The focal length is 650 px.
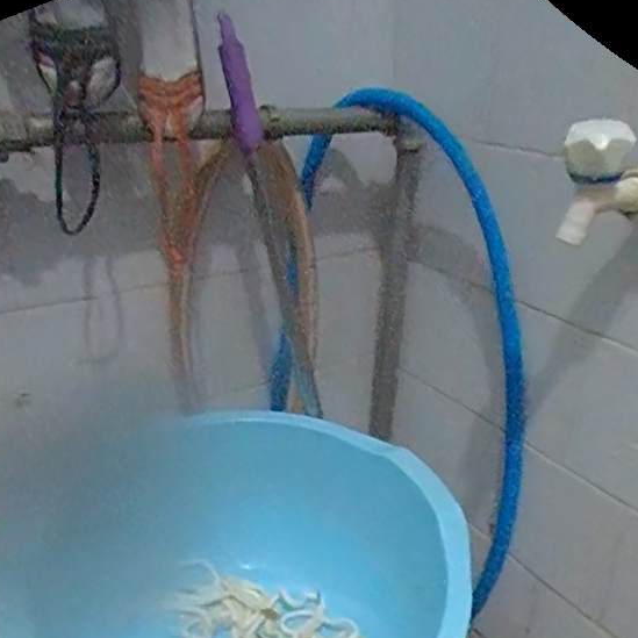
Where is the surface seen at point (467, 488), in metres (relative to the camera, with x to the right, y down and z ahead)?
(0.177, 0.202, 0.780)

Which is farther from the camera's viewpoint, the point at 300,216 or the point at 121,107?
the point at 300,216

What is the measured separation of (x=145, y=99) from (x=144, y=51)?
3.7cm

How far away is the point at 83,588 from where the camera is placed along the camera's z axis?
2.309 ft

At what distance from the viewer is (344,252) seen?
794 mm

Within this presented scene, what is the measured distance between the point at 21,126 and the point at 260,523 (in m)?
0.44

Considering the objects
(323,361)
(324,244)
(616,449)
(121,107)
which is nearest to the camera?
(121,107)

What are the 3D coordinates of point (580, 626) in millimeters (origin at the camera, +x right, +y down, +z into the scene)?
(279, 328, 697)

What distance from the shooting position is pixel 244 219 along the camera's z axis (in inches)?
27.43

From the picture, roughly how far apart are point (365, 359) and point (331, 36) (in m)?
0.42

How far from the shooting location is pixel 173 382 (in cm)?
79.0

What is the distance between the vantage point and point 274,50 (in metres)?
0.61

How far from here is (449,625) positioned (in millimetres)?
486

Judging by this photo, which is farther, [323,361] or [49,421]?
[323,361]

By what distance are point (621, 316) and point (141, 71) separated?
459mm

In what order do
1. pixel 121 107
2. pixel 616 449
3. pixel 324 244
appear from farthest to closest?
1. pixel 324 244
2. pixel 616 449
3. pixel 121 107

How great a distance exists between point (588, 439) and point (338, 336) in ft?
1.12

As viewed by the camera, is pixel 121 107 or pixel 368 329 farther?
pixel 368 329

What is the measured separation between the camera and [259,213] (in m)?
0.70

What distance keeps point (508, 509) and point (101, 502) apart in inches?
17.62

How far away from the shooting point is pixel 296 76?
63.8 cm

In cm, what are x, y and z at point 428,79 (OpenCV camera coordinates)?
(12.2, -26.7, 72.9)

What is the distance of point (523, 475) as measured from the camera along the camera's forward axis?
0.71 meters
